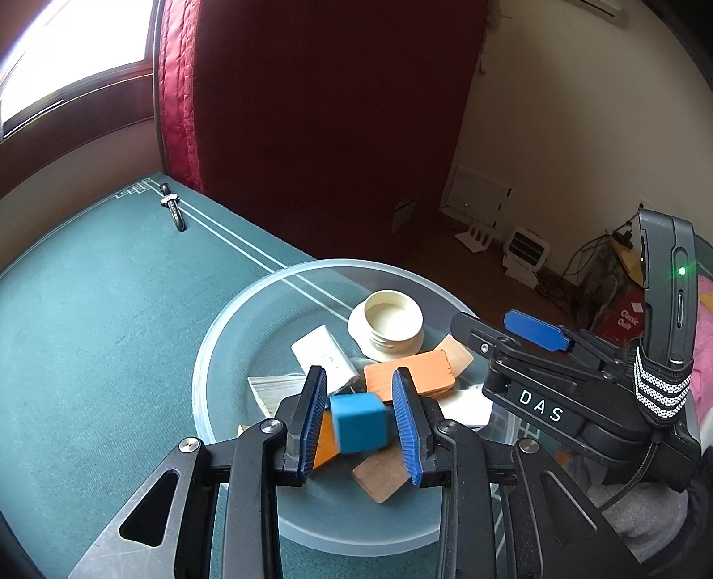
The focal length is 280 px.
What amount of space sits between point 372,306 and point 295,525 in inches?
6.65

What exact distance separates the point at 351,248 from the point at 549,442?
79.1cm

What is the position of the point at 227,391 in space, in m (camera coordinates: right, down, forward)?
(-0.086, 0.067, 0.159)

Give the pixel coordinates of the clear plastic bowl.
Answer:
[209, 356]

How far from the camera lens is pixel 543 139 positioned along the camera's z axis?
4.058ft

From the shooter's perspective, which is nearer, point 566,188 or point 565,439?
point 565,439

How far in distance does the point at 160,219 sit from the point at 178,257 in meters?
0.112

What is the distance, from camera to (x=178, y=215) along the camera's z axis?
0.996 ft

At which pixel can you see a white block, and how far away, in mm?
(325, 352), 177 mm

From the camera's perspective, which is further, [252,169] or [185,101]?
[252,169]

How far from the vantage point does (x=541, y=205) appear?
1.476 meters

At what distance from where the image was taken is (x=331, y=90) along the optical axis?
1.556 ft

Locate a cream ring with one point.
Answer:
(392, 318)

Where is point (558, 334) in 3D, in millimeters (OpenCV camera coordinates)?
(145, 30, 158)

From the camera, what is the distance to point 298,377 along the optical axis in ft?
0.576

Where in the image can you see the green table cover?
[88, 312]

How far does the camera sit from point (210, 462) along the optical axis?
0.061 metres

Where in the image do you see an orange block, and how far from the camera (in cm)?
[431,372], 17.3 cm

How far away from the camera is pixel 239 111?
1.134 ft

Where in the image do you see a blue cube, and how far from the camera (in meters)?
[358, 423], 0.135 meters

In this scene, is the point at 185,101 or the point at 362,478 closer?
the point at 362,478

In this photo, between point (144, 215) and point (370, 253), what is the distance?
2.665ft

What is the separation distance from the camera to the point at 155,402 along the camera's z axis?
149 mm
